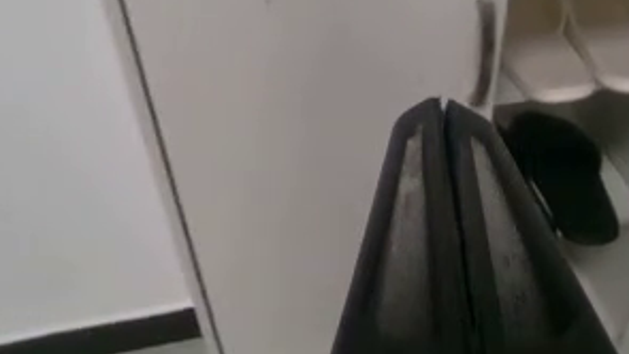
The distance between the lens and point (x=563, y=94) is 0.59 metres.
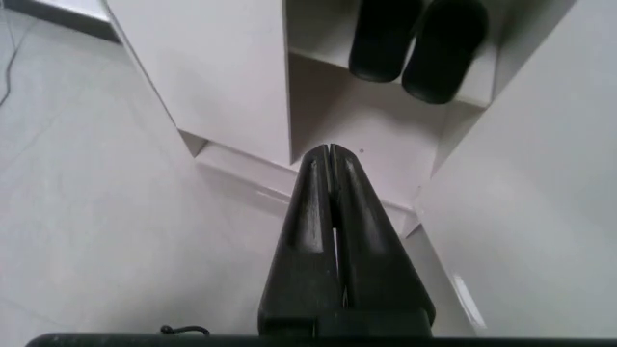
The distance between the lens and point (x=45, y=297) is 0.71 metres.
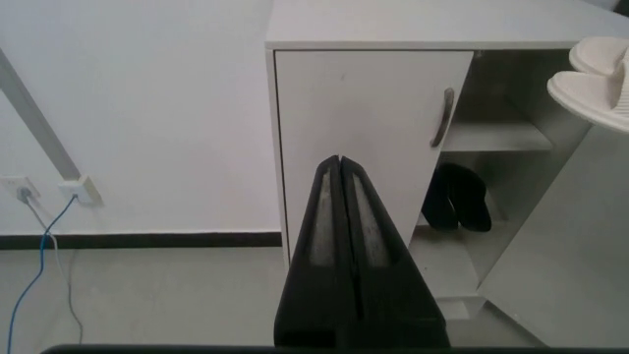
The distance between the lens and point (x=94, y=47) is 0.63 metres.
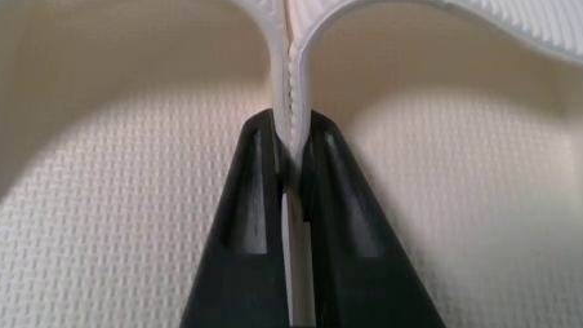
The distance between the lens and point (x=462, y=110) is 0.20 metres.
